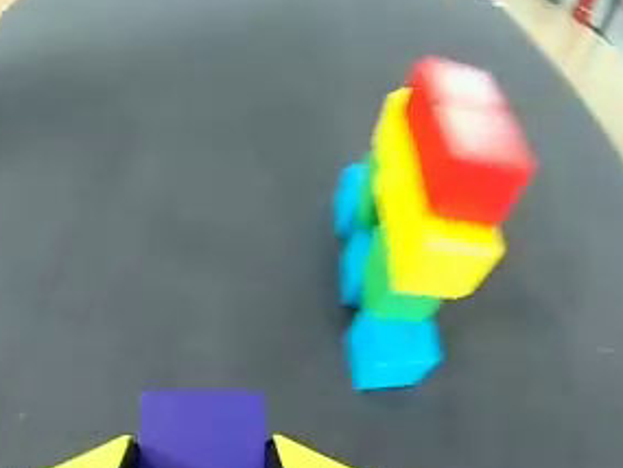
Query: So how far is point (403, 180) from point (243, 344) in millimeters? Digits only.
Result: 104
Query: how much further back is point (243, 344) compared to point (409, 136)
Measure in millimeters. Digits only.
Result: 31
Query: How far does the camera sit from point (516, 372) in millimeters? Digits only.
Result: 228
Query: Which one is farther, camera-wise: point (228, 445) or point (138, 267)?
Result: point (138, 267)
